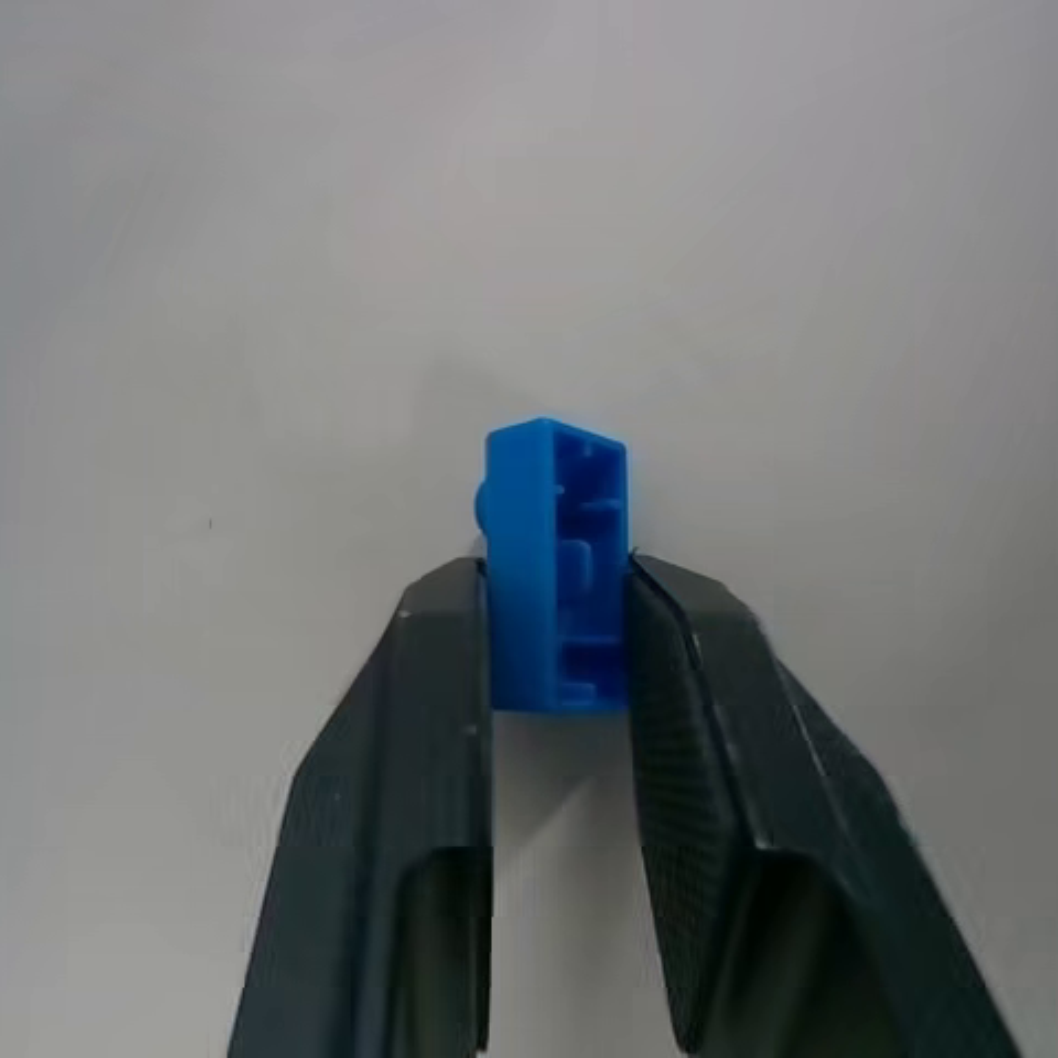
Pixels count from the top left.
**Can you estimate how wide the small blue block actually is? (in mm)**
16 millimetres

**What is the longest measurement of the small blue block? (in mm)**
31 millimetres

